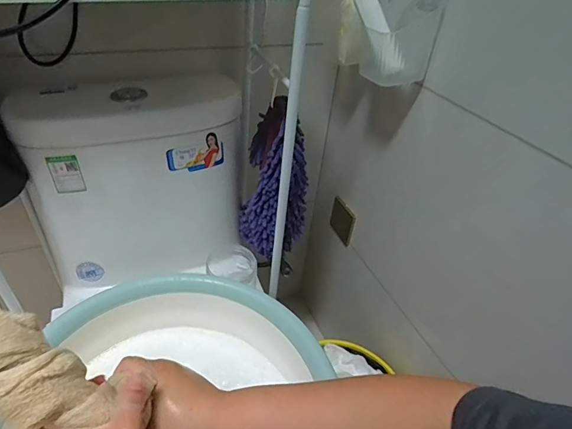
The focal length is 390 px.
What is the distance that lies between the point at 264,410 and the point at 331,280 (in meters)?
0.767

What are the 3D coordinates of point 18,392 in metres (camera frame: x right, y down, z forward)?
(-0.197, 0.131, 0.277)

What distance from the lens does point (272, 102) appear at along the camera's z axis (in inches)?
26.02

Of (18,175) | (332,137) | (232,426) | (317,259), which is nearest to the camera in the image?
(232,426)

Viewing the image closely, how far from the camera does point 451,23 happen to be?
0.563 m

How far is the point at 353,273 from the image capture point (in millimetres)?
975

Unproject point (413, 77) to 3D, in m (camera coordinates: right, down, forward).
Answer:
(0.207, -0.223, 0.657)

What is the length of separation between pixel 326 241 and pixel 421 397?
2.424 feet

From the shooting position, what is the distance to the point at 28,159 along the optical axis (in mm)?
592

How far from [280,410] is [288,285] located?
0.912 metres

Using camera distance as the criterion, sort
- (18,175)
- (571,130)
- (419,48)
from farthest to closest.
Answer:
(419,48), (18,175), (571,130)

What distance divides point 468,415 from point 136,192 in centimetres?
61.5

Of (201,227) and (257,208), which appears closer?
(257,208)

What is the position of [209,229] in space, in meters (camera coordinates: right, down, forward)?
(-0.165, 0.032, 0.834)

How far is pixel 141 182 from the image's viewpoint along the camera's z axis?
2.305 ft

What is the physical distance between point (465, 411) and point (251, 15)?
682 millimetres

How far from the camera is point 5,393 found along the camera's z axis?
0.905 ft

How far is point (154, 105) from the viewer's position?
606mm

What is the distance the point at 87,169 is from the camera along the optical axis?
0.640 m

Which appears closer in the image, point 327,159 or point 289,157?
point 289,157

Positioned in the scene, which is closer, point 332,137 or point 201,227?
point 201,227

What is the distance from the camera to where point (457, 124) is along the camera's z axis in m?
0.618

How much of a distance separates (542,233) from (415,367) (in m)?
0.385
